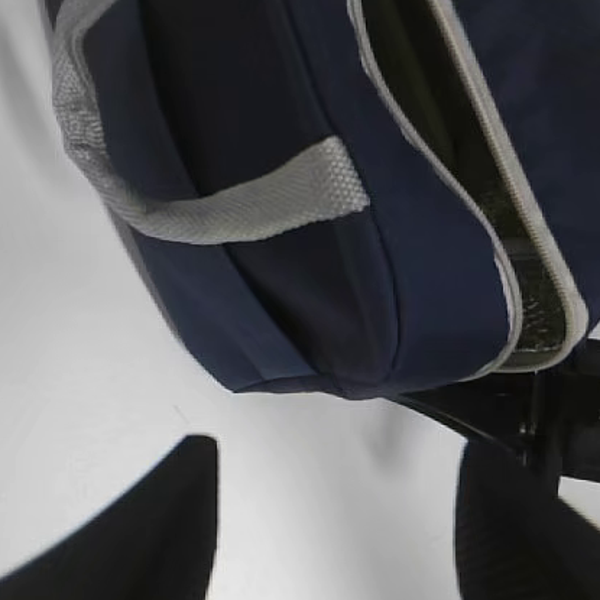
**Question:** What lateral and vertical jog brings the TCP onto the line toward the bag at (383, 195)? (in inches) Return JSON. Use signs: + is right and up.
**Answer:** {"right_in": 0.4, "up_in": 1.5}

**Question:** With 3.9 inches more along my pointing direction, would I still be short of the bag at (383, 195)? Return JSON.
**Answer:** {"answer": false}

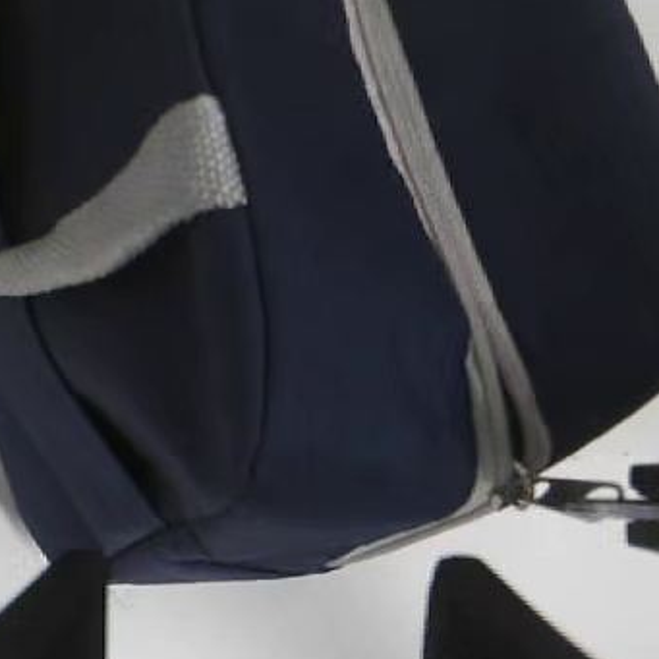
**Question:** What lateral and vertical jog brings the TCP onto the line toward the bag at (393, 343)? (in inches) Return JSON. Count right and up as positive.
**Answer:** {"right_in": 1.0, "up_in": 0.6}

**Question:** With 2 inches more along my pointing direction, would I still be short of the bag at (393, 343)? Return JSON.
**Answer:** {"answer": true}

